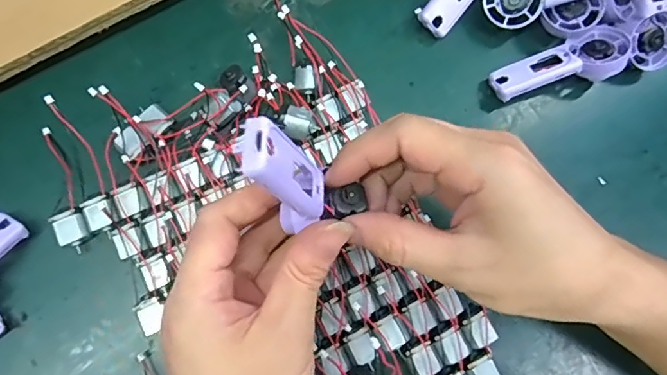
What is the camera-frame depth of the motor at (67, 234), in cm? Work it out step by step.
Edges: (63, 212), (80, 252)
Actual span across the view ~ 2.8 cm
Apparent span = sqrt((80 - 63)**2 + (252 - 212)**2) = 43 px
Focal length ~ 500 px
Depth = focal length * actual span / apparent span = 500 * 2.8 / 43 = 32.6 cm
